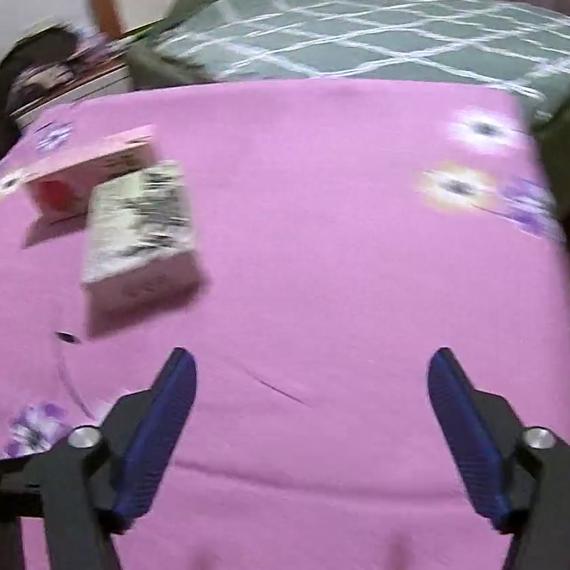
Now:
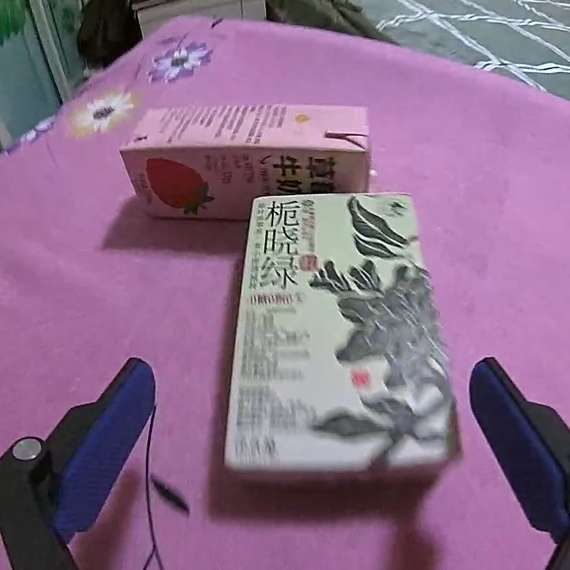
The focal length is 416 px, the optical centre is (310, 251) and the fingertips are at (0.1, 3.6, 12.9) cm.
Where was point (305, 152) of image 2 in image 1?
[117, 154]
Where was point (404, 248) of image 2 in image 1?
[167, 181]
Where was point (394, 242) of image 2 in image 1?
[162, 180]
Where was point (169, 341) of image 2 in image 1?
[63, 275]
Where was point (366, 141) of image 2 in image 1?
[151, 139]
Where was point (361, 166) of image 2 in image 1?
[148, 152]
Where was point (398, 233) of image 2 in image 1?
[166, 176]
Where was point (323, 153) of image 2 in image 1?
[126, 152]
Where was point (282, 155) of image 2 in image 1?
[106, 159]
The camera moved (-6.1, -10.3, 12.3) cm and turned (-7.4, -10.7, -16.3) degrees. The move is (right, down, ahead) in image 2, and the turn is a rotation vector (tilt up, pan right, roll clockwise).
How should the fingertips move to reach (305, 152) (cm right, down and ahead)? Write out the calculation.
In image 1: (117, 154)
Lens distortion: too large to triangulate
Depth ≈ 17.6 cm
Right of the camera = (x - centre x) · depth / focal length = (305 - 310) · 17.6 / 416 = -0.2 cm
Down from the camera = (y - centre y) · depth / focal length = (152 - 251) · 17.6 / 416 = -4.2 cm
Offset = (right, down, depth) - fingertips = (-0.2, -4.2, 17.6) - (0.1, 3.6, 12.9) = (-0.3, -7.8, 4.7) cm
Between the fingers? no
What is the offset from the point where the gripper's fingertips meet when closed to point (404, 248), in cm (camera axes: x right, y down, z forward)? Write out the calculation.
In image 1: (167, 181)
Lens distortion: small
Without the rotation = (167, 181) rotated by (7.4, 10.7, 16.3) degrees = (278, 102)
Parallax in y = 102 - 248 = -146 px
Pixels from centre = 102 - 251 = -149 px
Depth = (focal length · move down - pixels from centre · move ahead) / parallax = (416 · (-10.3) - (-149) · 12.3) / (-146) = (-4284.8 - (-1832.7)) / (-146) = -2452.1 / (-146) = 16.8 cm
Right of the camera = (x - centre x) · depth / focal length = (404 - 310) · 16.8 / 416 = 3.8 cm
Down from the camera = (y - centre y) · depth / focal length = (248 - 251) · 16.8 / 416 = -0.1 cm
Offset = (right, down, depth) - fingertips = (3.8, -0.1, 16.8) - (0.1, 3.6, 12.9) = (3.7, -3.7, 3.9) cm
Between the fingers? no
